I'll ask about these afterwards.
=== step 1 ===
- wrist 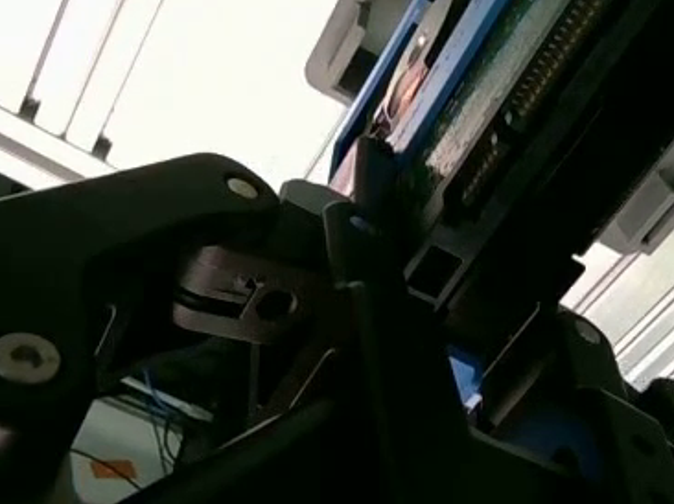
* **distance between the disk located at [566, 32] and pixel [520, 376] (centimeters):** 5.6
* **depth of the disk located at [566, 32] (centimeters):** 10.6
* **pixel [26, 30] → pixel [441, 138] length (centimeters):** 29.4
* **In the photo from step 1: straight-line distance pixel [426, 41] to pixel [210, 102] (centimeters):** 21.1
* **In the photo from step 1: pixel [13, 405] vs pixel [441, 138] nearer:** pixel [13, 405]
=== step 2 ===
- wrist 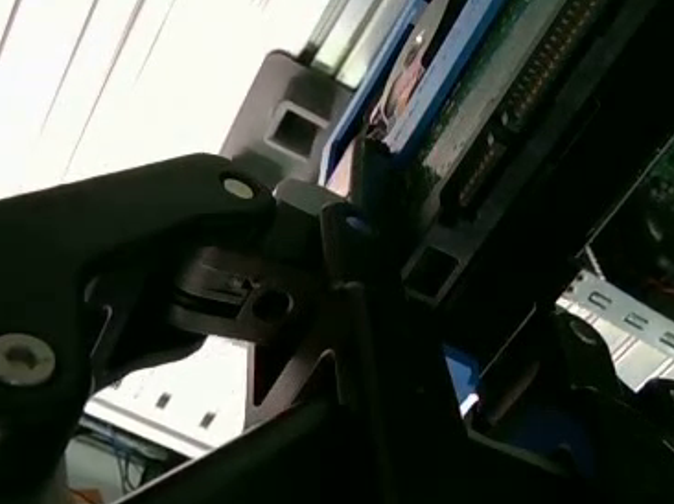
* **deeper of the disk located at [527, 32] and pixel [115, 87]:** pixel [115, 87]
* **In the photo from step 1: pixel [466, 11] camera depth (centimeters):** 15.4
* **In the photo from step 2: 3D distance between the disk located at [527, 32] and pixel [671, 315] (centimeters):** 25.7
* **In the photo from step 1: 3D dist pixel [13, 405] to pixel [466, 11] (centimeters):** 12.2
